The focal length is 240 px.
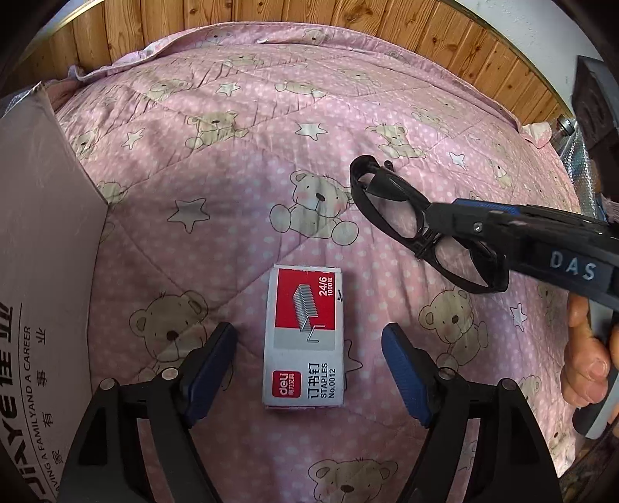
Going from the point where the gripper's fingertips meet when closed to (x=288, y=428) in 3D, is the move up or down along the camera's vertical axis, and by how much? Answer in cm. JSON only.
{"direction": "down", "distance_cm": 4.8}

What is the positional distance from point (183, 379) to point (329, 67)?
1.335 feet

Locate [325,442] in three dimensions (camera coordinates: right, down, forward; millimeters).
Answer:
(9, 93, 97)

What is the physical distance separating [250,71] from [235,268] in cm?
27.8

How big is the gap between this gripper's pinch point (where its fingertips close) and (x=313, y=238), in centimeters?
5.2

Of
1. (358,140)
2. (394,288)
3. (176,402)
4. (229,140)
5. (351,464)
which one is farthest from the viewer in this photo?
(358,140)

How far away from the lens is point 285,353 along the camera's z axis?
103mm

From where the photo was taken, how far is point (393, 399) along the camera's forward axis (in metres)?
0.11

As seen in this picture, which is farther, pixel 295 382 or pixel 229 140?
pixel 229 140

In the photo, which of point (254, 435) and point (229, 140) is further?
point (229, 140)

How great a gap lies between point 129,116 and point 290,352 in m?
0.29

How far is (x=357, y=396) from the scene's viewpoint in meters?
0.11

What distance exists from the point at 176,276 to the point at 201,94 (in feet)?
0.71

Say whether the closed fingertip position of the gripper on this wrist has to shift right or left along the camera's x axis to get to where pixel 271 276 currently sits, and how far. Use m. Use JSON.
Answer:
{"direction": "left", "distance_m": 0.018}

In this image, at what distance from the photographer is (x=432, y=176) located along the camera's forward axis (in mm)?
191

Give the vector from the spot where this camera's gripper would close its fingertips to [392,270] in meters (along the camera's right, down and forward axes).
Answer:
(0.053, -0.030, 0.016)

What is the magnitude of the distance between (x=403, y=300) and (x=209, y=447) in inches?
5.58

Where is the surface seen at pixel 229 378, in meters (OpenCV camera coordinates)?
(-0.041, 0.059, 0.106)

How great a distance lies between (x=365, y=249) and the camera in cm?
14.9

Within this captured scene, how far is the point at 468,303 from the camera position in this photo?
14.5 cm

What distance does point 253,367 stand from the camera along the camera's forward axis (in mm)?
110

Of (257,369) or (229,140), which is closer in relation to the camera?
(257,369)

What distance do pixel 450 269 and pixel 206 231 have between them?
0.17m

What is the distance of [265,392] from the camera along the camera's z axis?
9.4 cm

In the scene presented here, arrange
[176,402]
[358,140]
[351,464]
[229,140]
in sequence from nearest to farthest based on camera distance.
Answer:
[176,402] < [351,464] < [229,140] < [358,140]

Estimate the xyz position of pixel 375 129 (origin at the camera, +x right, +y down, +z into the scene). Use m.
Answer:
(0.067, -0.136, 0.210)

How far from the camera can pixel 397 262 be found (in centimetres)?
14.9
